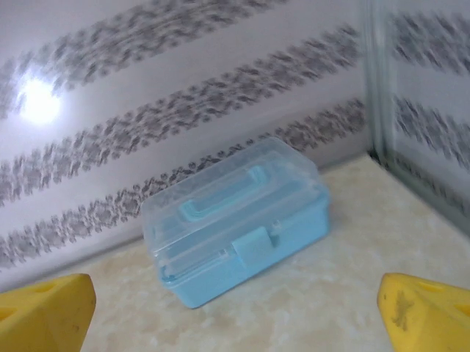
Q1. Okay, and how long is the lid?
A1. 25.5 cm

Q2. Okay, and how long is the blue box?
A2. 25.1 cm

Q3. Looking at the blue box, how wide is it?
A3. 17.8 cm

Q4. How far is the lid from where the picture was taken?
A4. 39.8 cm

